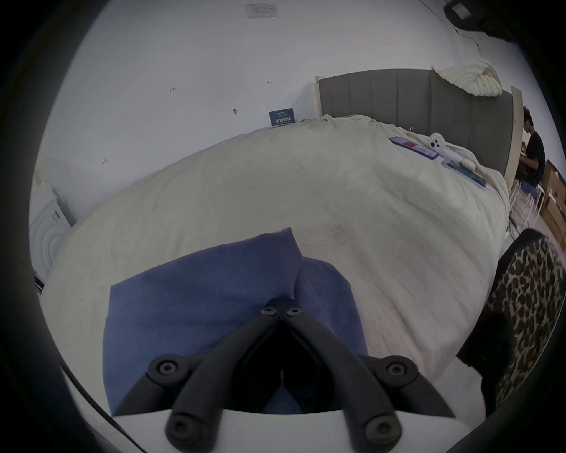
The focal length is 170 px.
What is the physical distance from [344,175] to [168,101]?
1.112 meters

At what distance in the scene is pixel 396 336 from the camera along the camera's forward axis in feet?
0.341

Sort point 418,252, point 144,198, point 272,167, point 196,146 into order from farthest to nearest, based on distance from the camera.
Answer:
point 196,146
point 144,198
point 272,167
point 418,252

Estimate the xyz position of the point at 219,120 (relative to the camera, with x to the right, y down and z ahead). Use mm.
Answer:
(-409, -676, 872)

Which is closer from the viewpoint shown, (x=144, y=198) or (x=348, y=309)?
(x=348, y=309)

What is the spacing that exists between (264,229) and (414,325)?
211 millimetres

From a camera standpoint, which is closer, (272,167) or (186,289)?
(186,289)

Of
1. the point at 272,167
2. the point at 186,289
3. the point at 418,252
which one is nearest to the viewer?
the point at 186,289

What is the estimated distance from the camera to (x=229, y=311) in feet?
0.361

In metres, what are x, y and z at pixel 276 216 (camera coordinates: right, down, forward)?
(-0.011, -0.016, 0.245)

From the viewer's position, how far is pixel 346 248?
0.184 m

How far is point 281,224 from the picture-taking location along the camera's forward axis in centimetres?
23.0

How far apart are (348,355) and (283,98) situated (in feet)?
4.225

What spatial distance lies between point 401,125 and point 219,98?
1.012 meters

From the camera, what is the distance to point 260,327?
0.075 meters

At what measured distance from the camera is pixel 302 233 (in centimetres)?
21.3

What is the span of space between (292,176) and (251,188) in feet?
0.281

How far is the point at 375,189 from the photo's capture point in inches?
10.32

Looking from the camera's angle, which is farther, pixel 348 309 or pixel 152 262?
pixel 152 262

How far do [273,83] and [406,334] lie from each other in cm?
130.5

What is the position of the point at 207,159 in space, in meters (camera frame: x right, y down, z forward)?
(-0.308, -0.273, 0.594)

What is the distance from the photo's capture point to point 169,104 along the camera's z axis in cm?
67.4

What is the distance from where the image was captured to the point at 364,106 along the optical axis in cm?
63.2
